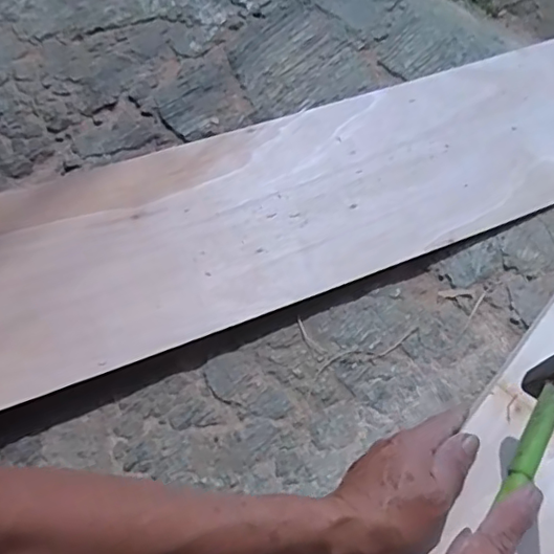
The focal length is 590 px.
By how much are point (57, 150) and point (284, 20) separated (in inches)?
13.86

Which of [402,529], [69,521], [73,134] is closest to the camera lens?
[69,521]

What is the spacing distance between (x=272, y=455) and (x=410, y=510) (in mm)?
176

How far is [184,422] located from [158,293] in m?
0.130

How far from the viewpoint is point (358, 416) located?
55.2cm

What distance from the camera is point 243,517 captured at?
35.0 centimetres

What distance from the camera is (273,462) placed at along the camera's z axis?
53.0 cm

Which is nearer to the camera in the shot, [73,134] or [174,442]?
[174,442]

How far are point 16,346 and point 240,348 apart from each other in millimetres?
206

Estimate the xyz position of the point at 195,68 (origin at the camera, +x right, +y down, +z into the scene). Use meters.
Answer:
(-0.103, -0.263, 0.772)

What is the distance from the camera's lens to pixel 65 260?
59.8 centimetres

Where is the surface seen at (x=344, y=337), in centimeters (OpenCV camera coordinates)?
(6.8, 6.2, 59.6)

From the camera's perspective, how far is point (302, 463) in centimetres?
52.9

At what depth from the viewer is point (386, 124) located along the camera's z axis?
710 millimetres

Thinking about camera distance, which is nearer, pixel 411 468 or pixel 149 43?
pixel 411 468

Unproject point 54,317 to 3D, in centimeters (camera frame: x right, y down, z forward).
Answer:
(-21.0, 4.0, 56.7)

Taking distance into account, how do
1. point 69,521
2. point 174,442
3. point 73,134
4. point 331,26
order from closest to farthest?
point 69,521
point 174,442
point 73,134
point 331,26

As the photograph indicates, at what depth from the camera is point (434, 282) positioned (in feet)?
2.079

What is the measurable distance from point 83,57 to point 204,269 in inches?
14.35

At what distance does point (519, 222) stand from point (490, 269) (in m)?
0.070

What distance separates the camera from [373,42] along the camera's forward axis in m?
0.804

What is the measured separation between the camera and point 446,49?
0.796 metres

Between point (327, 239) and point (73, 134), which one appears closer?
point (327, 239)
